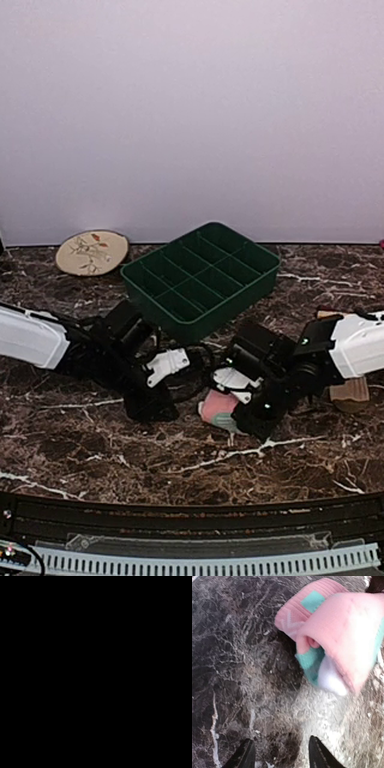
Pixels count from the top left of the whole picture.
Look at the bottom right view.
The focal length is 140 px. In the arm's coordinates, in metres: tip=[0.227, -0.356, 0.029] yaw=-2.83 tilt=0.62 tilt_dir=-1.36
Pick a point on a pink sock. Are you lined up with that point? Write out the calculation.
Pink sock: at (348, 630)
Going straight down, the gripper lands at: (279, 738)
Error right in the image ≈ 0.031 m
Error up in the image ≈ 0.065 m
Image right, in the arm's axes = (cos(yaw), sin(yaw)) = (cos(-2.83), sin(-2.83)) = (-0.952, -0.307)
Image up, in the arm's axes = (-sin(yaw), cos(yaw)) = (0.307, -0.952)
Move = error right × image right + error up × image up = 0.031 × (-0.952, -0.307) + 0.065 × (0.307, -0.952) = (-0.010, -0.071) m
New position = tip + move = (0.227, -0.356) + (-0.010, -0.071) = (0.217, -0.427) m
Length of the move = √((-0.010)² + (-0.071)²) = 0.072 m
Lined up (within 0.02 m)? 0.072 ≥ 0.02, so no
